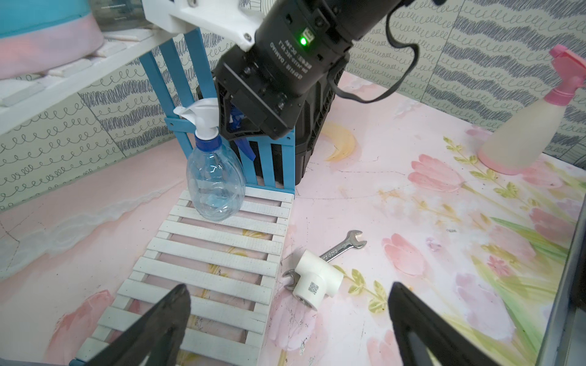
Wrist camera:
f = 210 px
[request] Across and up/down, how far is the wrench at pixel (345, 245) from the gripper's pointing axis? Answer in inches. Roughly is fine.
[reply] right: 4, down: 6
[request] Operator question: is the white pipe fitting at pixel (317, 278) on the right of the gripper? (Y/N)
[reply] Y
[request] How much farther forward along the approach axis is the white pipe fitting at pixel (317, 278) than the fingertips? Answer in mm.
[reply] 125
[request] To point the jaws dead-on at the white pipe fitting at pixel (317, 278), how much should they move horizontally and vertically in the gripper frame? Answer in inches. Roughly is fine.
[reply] right: 1, down: 6
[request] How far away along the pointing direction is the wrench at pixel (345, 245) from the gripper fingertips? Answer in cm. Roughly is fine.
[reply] 19
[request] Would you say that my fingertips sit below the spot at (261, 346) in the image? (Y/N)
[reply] N
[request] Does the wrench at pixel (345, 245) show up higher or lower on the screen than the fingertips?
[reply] higher
